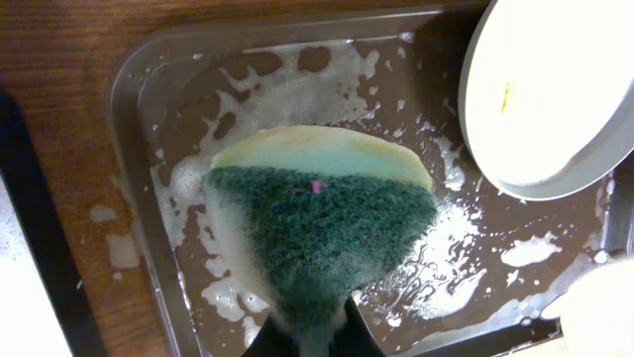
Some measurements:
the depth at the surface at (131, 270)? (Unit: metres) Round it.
0.22 metres or so.
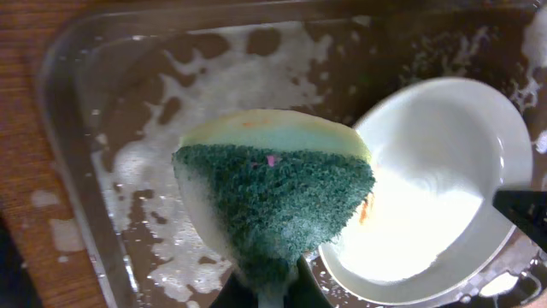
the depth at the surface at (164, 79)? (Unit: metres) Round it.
0.17 metres or so.
